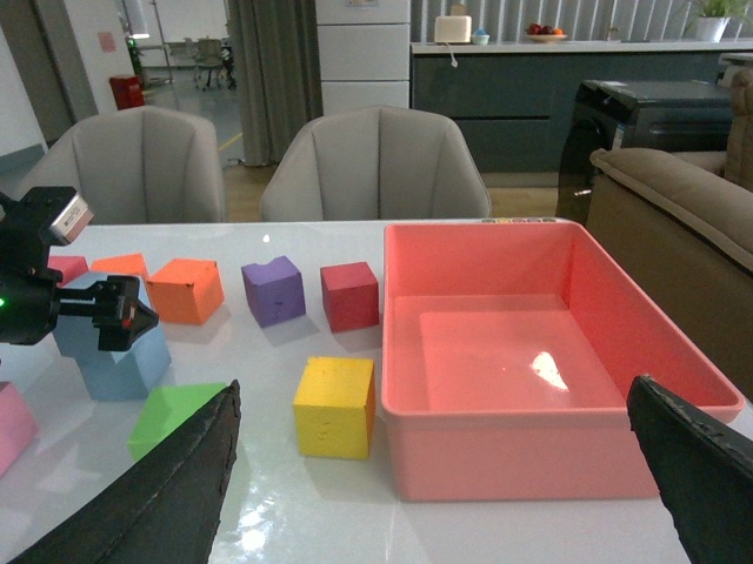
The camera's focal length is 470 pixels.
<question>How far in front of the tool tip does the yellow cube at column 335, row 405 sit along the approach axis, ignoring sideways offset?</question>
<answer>0.203 m.</answer>
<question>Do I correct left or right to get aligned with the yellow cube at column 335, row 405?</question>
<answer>Left.</answer>
